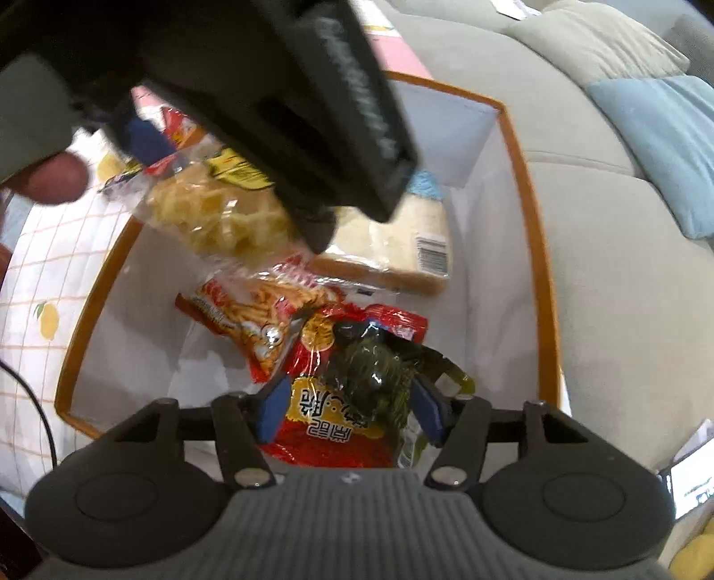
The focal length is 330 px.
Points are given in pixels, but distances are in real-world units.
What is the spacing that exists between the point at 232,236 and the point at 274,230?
1.5 cm

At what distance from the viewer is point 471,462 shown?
6.0 cm

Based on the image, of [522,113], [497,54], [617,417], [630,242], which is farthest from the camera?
[497,54]

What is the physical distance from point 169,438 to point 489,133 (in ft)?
0.97

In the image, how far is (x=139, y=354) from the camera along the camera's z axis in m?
0.16

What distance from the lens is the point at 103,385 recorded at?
0.12m

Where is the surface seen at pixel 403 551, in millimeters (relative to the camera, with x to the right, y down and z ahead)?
(7, 36, 38)

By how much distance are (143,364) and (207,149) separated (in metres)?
0.13

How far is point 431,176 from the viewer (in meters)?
0.28

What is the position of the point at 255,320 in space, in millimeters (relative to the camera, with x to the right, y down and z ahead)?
(-56, 11, 186)

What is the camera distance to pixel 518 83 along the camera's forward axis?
48.3 cm

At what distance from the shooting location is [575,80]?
53.6 cm

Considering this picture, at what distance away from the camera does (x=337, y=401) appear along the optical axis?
17.5 cm

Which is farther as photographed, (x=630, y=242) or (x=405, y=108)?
(x=630, y=242)

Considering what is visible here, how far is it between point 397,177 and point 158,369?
0.19m

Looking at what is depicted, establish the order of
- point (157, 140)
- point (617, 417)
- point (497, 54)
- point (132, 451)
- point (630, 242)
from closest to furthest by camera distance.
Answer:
point (132, 451)
point (157, 140)
point (617, 417)
point (630, 242)
point (497, 54)

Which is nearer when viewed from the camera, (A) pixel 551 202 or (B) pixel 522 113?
(A) pixel 551 202

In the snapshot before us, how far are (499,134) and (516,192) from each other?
0.233ft

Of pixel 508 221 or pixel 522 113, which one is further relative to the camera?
pixel 522 113

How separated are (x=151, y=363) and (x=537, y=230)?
0.780ft

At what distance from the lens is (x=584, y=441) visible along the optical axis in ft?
0.20

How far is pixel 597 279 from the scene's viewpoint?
0.29m

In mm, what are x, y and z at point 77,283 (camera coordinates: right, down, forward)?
(-254, -16, 231)
